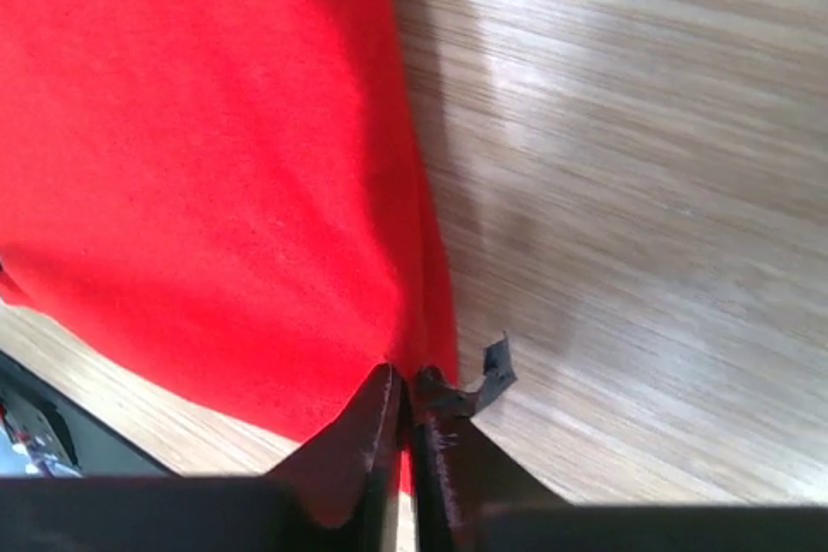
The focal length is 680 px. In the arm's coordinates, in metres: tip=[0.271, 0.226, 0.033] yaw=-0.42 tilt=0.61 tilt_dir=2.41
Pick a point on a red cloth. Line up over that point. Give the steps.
Red cloth: pixel (143, 85)
Where the gripper would land: (440, 342)
Offset right in the picture ≈ -0.085 m
Offset up in the picture ≈ 0.044 m
Picture right, in the arm's axes = (cos(yaw), sin(yaw)) = (cos(-0.42), sin(-0.42)) = (0.913, -0.408)
Picture up, in the arm's axes = (-sin(yaw), cos(yaw)) = (0.408, 0.913)
Move = offset right × picture right + offset up × picture up = -0.085 × (0.913, -0.408) + 0.044 × (0.408, 0.913) = (-0.060, 0.075) m
Goal = tip + move = (0.271, 0.226) + (-0.060, 0.075) = (0.211, 0.301) m
Distance to move = √((-0.060)² + 0.075²) = 0.096 m
Already lined up (within 0.02 m)? 0.096 ≥ 0.02, so no
